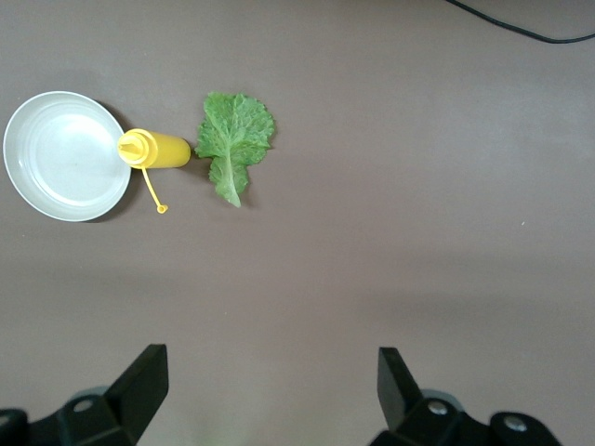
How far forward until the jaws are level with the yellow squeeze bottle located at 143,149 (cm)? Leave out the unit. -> 27.6
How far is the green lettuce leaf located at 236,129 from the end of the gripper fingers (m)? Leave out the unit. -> 0.442
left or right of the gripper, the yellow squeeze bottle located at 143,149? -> left
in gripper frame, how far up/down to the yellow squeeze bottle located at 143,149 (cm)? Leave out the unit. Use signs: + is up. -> 11.8
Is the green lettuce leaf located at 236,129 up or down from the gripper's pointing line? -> up
